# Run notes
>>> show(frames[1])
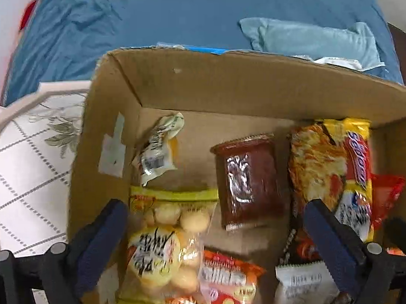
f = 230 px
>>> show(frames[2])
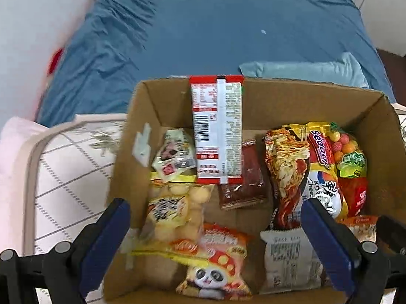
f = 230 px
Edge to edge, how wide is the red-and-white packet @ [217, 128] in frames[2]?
57 mm
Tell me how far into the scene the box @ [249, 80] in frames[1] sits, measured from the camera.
169 mm
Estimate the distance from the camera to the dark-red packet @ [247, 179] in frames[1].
219 mm
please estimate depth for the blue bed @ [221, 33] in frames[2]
897 mm
